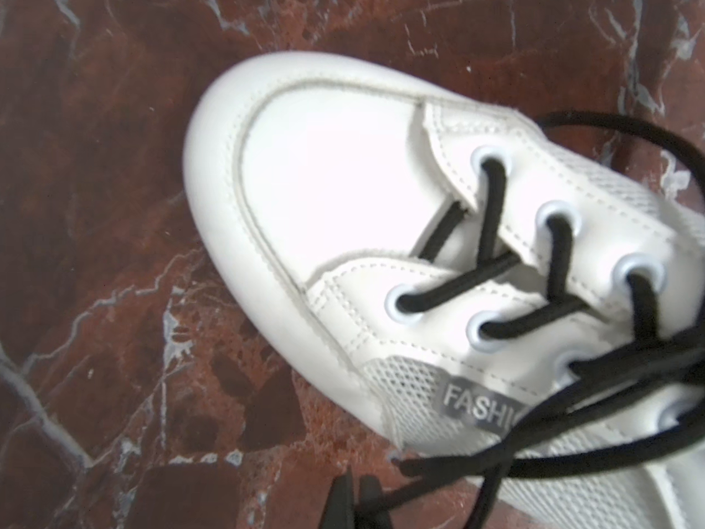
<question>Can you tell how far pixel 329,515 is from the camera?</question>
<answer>about 76 mm</answer>
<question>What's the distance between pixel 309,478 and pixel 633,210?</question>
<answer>about 128 mm</answer>
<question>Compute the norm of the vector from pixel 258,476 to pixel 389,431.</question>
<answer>about 68 mm</answer>
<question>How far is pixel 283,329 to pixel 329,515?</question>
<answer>about 42 mm</answer>
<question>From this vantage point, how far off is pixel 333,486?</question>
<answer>about 86 mm</answer>
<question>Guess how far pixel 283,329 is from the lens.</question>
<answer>about 99 mm</answer>
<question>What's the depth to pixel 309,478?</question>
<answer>about 136 mm</answer>
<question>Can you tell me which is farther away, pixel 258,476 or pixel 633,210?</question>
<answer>pixel 258,476</answer>
